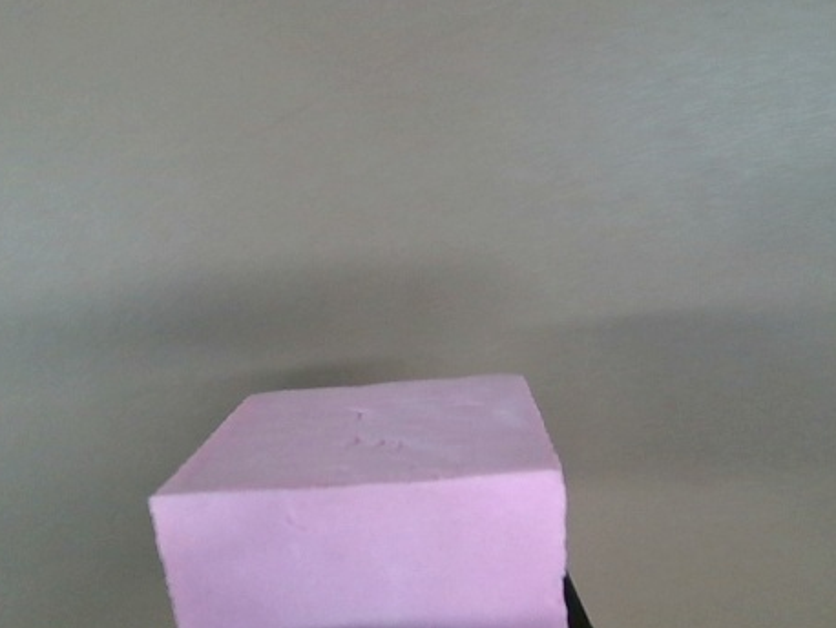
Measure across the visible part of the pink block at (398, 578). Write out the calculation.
Actual span ≈ 6.3 cm
Opposite edges: (170, 596), (565, 565)
Apparent span = √((565 − 170)² + (596 − 565)²) = 396 px
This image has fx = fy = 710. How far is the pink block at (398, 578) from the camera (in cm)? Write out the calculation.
Distance = focal length × actual span / apparent span = 710 × 6.3 / 396 = 11.3 cm
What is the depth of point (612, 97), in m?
0.257
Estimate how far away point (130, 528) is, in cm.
28.9
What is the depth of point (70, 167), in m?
0.266
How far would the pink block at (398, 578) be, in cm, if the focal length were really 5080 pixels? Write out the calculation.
Distance = focal length × actual span / apparent span = 5080 × 6.3 / 396 = 80.8 cm
